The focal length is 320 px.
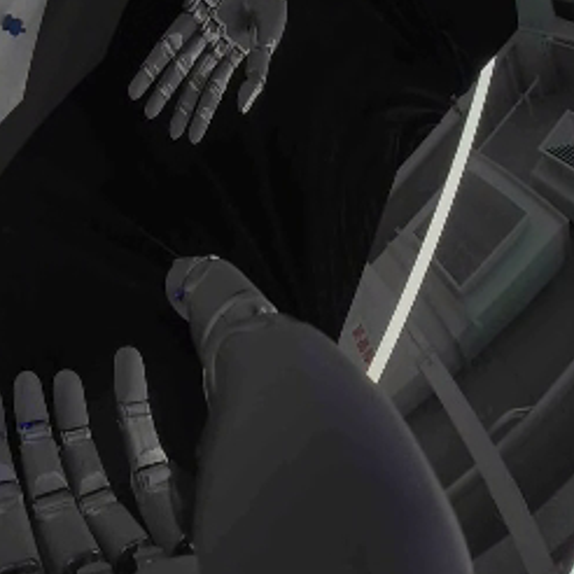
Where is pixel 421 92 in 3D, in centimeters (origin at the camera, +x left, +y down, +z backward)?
(-62.6, -72.1, -133.3)

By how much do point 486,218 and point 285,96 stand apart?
1937mm

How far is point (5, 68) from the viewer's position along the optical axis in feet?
0.836

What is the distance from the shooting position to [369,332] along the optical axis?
2910mm

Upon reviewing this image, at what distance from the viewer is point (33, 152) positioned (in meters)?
0.448

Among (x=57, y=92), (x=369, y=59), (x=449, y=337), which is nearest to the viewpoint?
(x=57, y=92)

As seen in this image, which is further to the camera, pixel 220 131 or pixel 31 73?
pixel 220 131

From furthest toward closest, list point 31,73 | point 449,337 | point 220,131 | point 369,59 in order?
point 449,337, point 369,59, point 220,131, point 31,73

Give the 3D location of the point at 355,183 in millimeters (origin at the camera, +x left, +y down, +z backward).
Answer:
(-283, -339, -1277)

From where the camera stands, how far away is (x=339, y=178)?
1.202 m

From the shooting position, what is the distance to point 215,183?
82.9 centimetres

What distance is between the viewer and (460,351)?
2.239m

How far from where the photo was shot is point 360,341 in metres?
2.930

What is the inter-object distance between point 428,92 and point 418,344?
1.472 meters

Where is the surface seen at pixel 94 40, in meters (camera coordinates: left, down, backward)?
(0.366, -0.435, -0.517)

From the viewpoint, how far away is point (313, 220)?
1152 millimetres

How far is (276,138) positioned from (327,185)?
28.4cm

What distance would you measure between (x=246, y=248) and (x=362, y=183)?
63.4 cm

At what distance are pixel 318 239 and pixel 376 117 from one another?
0.493 m

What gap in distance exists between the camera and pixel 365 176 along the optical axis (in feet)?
4.308

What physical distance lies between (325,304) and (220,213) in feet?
2.016

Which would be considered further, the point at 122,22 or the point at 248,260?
the point at 248,260

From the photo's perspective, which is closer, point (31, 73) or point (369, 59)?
point (31, 73)
